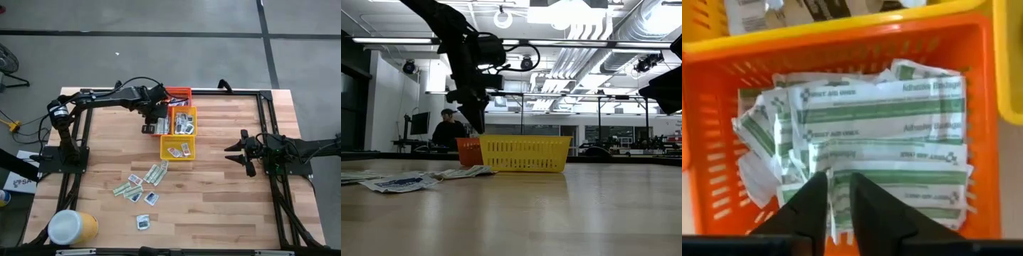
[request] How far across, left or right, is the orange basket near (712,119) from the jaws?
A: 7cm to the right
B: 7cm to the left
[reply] B: 7cm to the left
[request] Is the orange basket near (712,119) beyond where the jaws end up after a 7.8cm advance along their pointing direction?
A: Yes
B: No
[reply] B: No
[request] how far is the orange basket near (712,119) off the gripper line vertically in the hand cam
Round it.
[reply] 2cm up.
